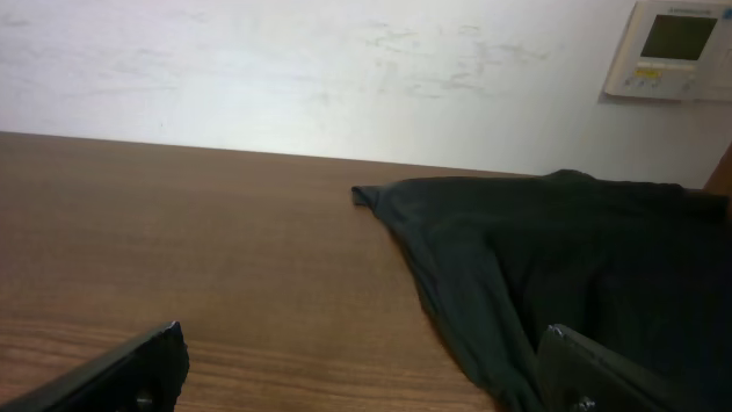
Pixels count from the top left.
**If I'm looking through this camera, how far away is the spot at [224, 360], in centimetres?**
28.5

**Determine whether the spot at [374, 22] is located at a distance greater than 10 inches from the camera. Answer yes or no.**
Yes

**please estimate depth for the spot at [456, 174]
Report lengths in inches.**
24.1

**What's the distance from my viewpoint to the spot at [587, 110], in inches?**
22.8

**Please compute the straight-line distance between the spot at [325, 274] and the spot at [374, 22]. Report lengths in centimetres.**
37.2

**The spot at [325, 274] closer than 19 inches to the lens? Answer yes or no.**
Yes

